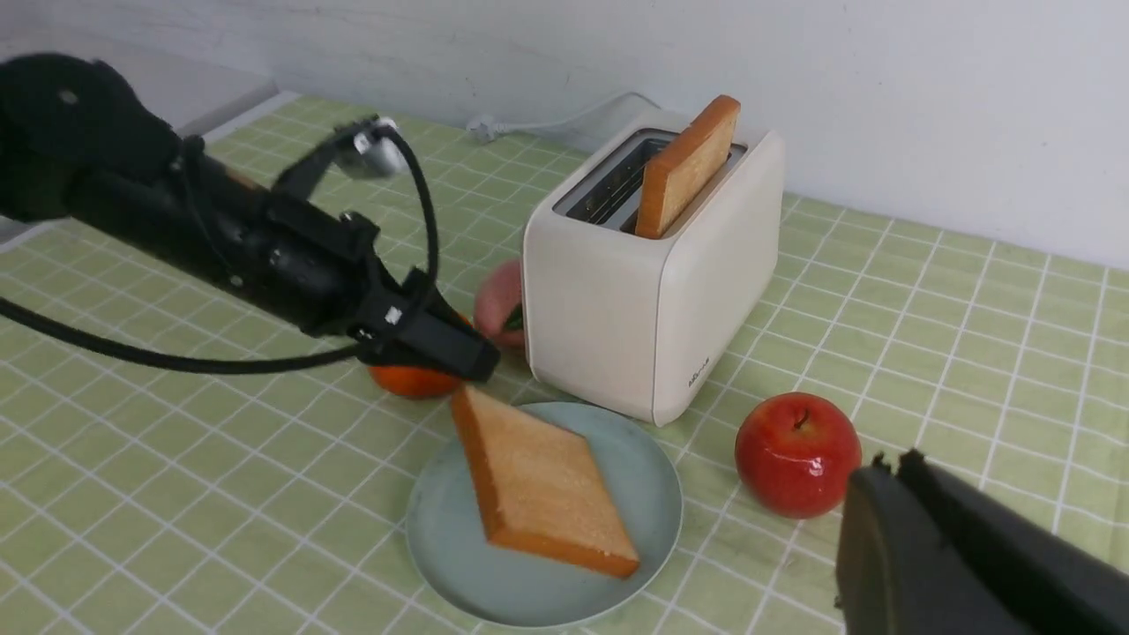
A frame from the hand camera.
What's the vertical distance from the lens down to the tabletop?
It's 45.1 cm up.

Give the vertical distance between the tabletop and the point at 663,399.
It's 5.5 cm up.

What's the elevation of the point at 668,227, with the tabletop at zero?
It's 16.8 cm up.

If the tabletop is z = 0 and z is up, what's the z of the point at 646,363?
It's 8.8 cm up.

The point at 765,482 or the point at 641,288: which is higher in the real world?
The point at 641,288 is higher.

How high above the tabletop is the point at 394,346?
Its height is 18.8 cm.

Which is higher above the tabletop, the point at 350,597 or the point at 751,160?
The point at 751,160 is higher.

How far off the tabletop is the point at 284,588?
Its height is 0.0 cm.

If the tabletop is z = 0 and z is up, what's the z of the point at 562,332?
Its height is 9.4 cm.

